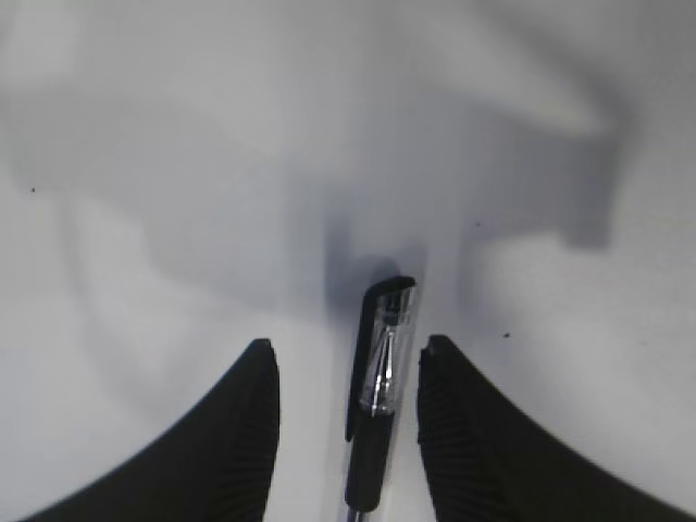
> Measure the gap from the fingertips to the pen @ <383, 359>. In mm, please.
24 millimeters
